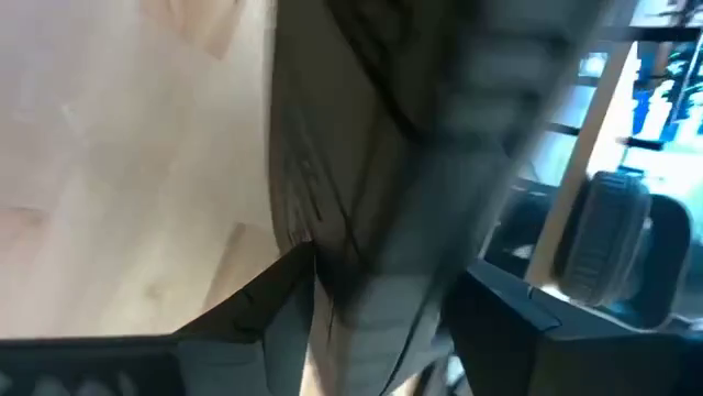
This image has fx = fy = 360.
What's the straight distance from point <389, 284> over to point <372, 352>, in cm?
2.7 cm.
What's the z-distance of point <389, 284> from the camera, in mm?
79 mm.
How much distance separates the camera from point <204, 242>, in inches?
8.2 in.
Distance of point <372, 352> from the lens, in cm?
9.4 cm.
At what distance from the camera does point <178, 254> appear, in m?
0.197 m.
